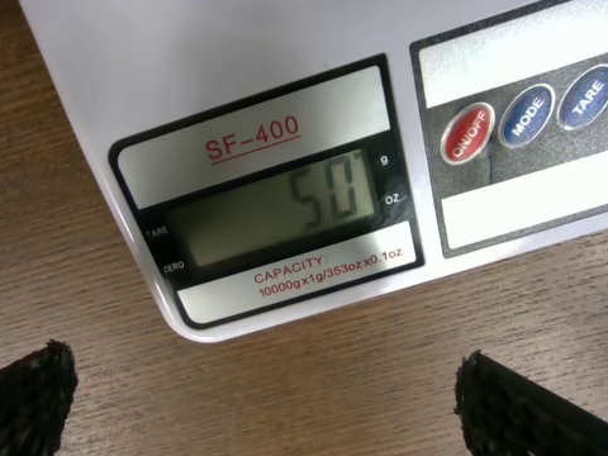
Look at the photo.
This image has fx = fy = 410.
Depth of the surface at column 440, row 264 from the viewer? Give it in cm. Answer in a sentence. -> The estimated depth of the surface at column 440, row 264 from the camera is 11.5 cm.
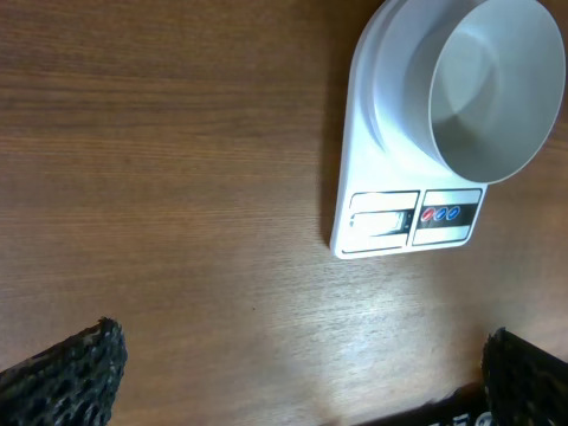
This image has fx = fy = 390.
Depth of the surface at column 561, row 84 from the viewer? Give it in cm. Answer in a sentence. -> The estimated depth of the surface at column 561, row 84 from the camera is 25.8 cm.
